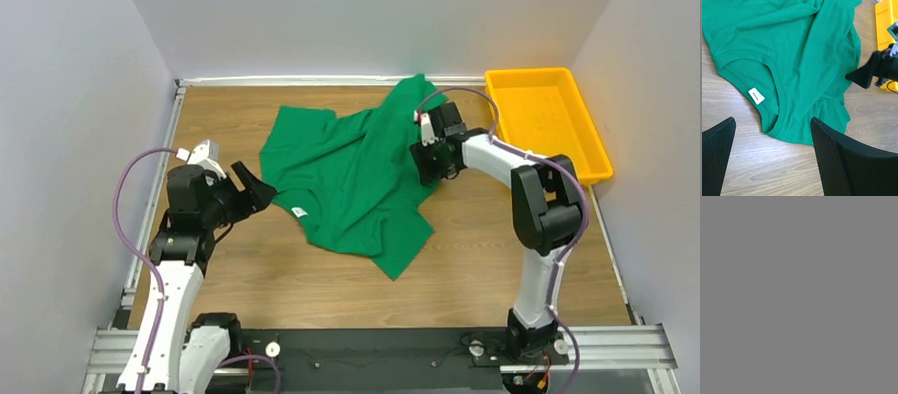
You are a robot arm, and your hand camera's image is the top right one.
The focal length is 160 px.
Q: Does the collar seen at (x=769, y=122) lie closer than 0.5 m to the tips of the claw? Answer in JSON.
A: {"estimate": true}
